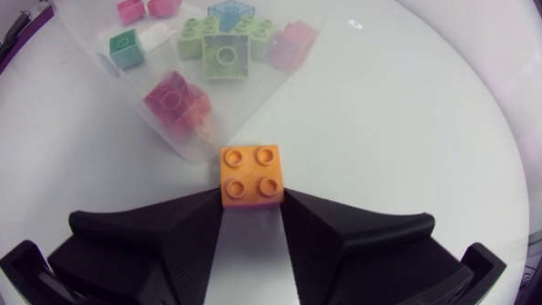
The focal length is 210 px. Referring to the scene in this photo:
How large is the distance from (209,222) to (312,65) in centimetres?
15.2

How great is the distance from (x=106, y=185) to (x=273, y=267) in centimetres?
11.9

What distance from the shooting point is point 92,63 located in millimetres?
141

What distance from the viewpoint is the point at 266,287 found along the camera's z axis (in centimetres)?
10.1

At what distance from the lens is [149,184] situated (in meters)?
0.112

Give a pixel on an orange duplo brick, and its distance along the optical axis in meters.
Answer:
(251, 174), 0.098 meters

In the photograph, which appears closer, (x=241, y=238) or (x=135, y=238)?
(x=135, y=238)

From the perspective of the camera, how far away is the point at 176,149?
0.123 metres

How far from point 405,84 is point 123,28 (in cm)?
33.0

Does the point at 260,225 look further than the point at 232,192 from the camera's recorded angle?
Yes

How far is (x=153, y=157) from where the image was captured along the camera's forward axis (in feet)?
0.390

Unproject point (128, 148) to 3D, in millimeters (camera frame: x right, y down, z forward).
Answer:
(-98, -1, 118)

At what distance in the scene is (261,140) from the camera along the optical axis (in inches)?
5.29

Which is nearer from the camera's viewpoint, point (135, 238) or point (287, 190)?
point (135, 238)

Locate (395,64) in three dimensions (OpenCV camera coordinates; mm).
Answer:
(147, -98, 193)

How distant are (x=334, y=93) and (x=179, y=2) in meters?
0.203

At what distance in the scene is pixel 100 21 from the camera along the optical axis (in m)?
0.171

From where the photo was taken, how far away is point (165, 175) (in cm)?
11.6
